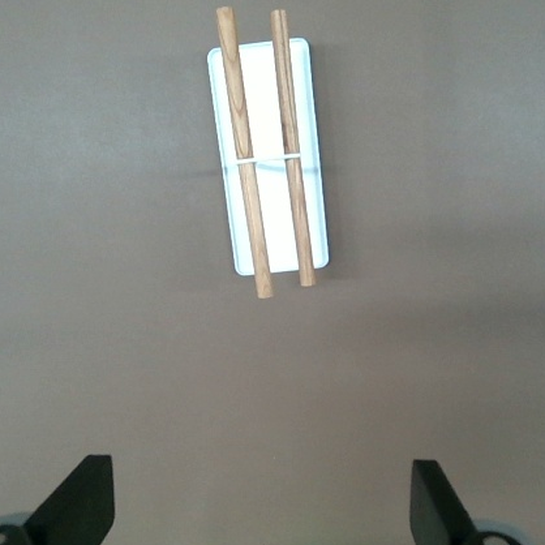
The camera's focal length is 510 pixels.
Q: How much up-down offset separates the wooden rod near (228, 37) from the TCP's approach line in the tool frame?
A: up by 9.8 inches
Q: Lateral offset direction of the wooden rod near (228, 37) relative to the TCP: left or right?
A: left
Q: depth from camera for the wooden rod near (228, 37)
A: 15.9 inches
